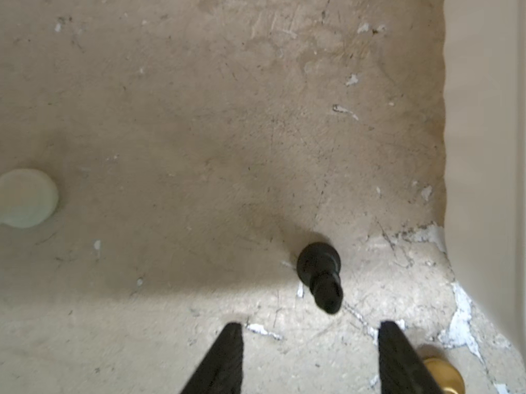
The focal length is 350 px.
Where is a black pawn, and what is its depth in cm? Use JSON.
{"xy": [319, 277], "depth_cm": 12.3}
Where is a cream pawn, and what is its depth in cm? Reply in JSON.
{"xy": [5, 199], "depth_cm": 11.0}
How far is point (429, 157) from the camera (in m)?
0.146
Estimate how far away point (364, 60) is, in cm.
14.1
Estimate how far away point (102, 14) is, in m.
0.128
